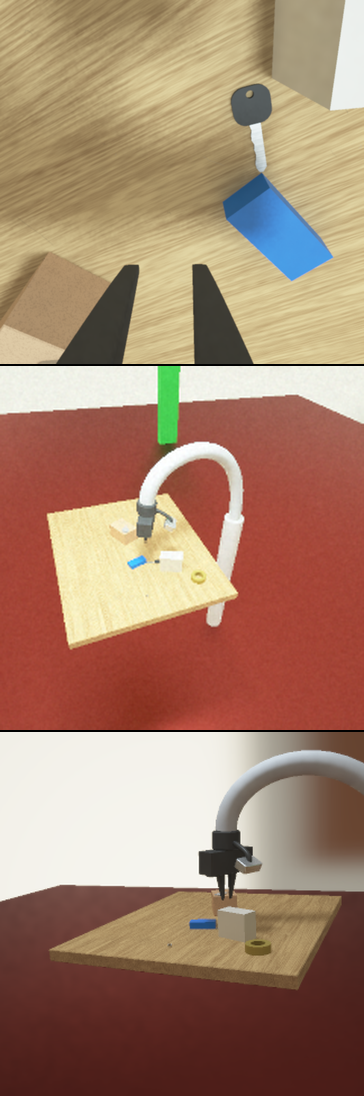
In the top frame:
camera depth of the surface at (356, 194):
6.9 inches
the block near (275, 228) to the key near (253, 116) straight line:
2.6 inches
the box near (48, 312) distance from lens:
6.7 inches
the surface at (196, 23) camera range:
5.3 inches
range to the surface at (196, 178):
6.8 inches
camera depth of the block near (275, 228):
6.5 inches
